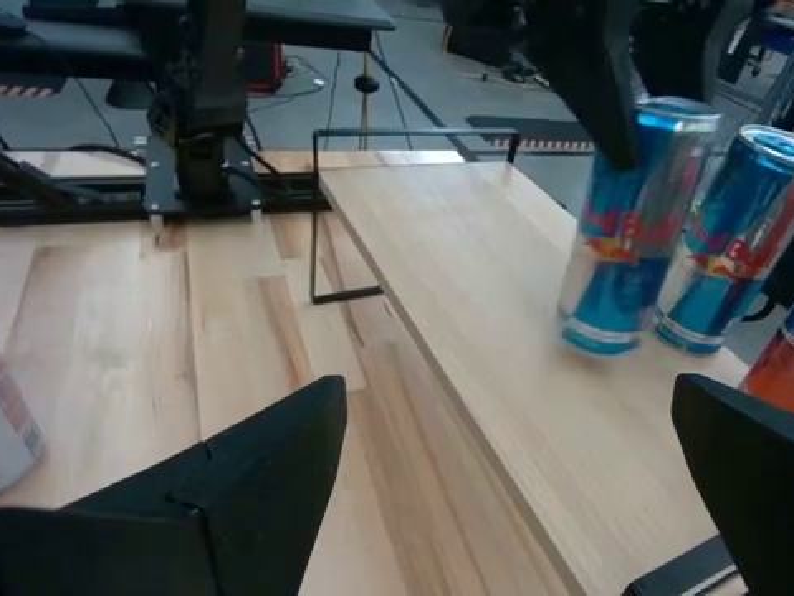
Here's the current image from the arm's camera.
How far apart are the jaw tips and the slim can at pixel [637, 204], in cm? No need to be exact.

18

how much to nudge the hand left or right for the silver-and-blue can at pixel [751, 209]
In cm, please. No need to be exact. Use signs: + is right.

+14

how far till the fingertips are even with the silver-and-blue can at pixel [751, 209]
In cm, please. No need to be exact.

19

